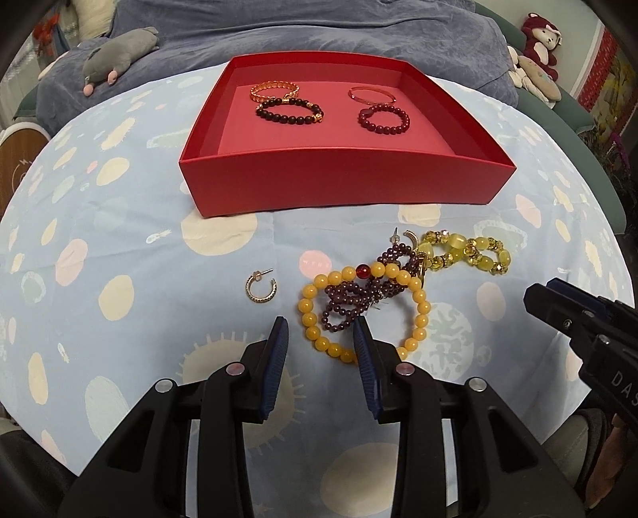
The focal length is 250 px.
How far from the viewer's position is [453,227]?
0.167m

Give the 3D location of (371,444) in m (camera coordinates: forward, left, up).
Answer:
(0.098, -0.026, -0.095)

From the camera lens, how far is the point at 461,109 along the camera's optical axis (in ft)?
0.611

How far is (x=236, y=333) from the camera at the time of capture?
0.400 feet

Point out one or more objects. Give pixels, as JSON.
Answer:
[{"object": "twisted yellow-green stone bracelet", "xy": [464, 255]}, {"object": "gold hoop earring", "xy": [260, 285]}, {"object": "dark red bead bracelet", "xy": [383, 118]}, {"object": "purple small-bead strand", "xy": [351, 299]}, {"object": "gold chain bracelet", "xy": [274, 89]}, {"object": "dark brown bead bracelet", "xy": [288, 112]}]

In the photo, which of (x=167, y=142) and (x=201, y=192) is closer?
(x=201, y=192)

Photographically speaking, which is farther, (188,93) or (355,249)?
(188,93)

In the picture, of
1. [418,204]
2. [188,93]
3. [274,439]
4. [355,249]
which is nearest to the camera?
[274,439]

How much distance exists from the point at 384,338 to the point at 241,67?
34.1 centimetres

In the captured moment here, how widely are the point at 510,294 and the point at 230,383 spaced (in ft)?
0.623

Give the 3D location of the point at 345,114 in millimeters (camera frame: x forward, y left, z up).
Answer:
(231, -28, 156)

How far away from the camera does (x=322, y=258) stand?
0.482ft

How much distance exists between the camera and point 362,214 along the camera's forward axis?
0.540ft

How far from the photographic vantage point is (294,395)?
0.358 ft

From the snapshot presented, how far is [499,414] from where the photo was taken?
4.8 centimetres

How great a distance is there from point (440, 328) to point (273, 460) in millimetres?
119

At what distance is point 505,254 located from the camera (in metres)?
0.154

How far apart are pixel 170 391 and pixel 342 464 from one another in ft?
0.298
